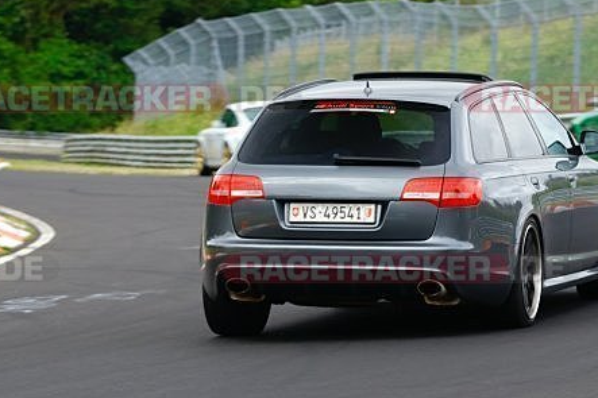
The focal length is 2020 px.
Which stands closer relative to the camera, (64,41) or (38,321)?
(38,321)

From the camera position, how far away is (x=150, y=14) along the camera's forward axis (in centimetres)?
7722

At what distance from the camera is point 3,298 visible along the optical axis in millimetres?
13752

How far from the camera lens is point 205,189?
89.9ft

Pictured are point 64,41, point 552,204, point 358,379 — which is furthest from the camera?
point 64,41

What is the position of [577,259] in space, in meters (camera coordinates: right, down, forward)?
(1.63, 0.36, 11.83)

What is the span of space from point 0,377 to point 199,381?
102 cm

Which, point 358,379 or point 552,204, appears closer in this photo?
point 358,379

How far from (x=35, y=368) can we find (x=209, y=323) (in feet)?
4.59

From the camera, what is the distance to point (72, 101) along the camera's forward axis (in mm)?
69990

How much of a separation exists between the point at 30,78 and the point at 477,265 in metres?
63.9

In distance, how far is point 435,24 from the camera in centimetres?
3862

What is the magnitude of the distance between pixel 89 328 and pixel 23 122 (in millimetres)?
59777

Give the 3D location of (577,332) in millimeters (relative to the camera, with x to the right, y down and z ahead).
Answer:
(1476, 710, 10721)

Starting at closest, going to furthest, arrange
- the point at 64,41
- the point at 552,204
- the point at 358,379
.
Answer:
the point at 358,379 < the point at 552,204 < the point at 64,41

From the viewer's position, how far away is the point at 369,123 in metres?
10.9

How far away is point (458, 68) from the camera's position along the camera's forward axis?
38372 mm

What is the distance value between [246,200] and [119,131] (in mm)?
44259

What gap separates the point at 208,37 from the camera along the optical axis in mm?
46395

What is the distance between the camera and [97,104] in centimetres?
7165

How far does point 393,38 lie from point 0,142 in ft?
62.6

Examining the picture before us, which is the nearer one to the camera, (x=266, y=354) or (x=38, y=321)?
(x=266, y=354)

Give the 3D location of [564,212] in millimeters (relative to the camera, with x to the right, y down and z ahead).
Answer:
(1531, 79, 11614)
